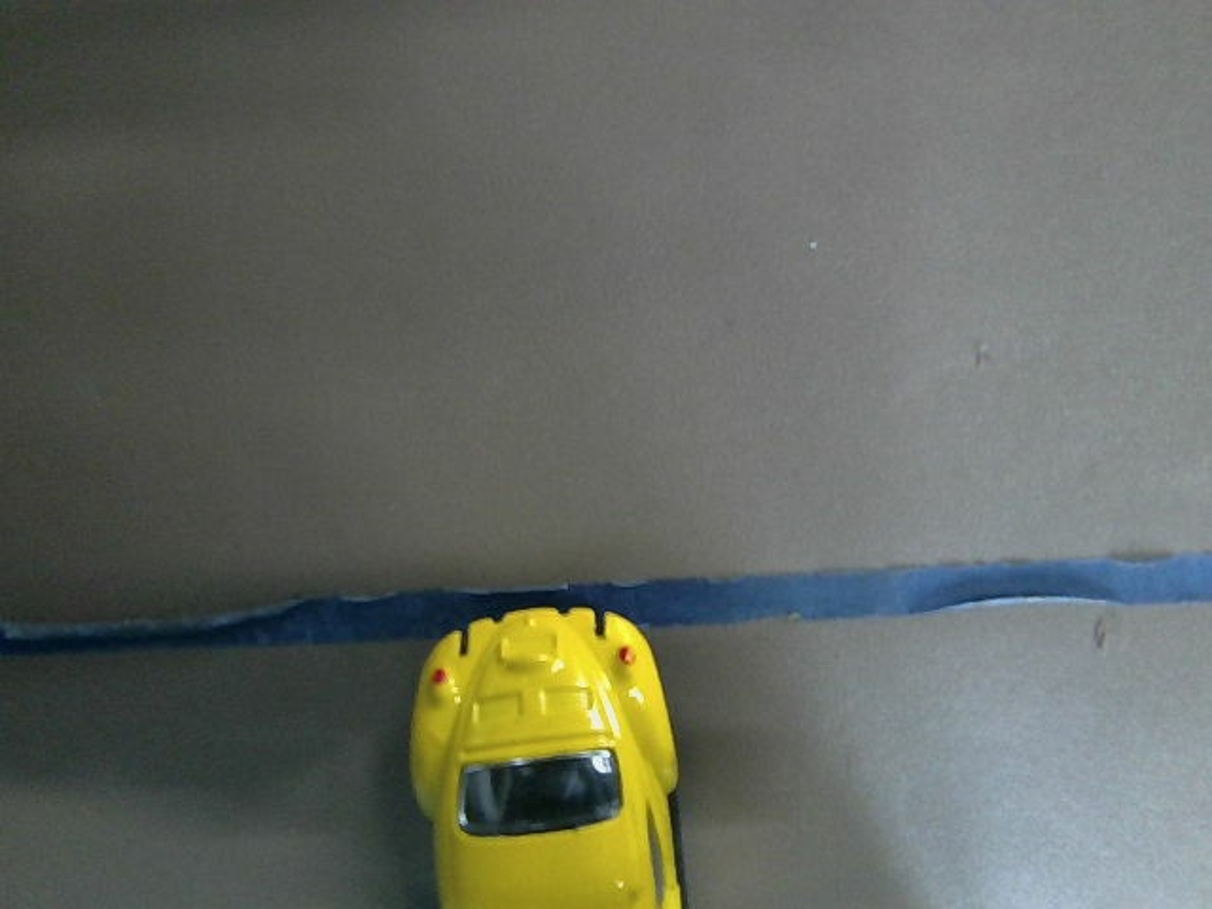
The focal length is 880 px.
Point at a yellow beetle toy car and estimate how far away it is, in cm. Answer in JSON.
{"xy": [544, 758], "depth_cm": 14.0}
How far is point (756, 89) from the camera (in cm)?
14.9
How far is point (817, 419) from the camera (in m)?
0.162
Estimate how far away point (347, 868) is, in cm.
18.0
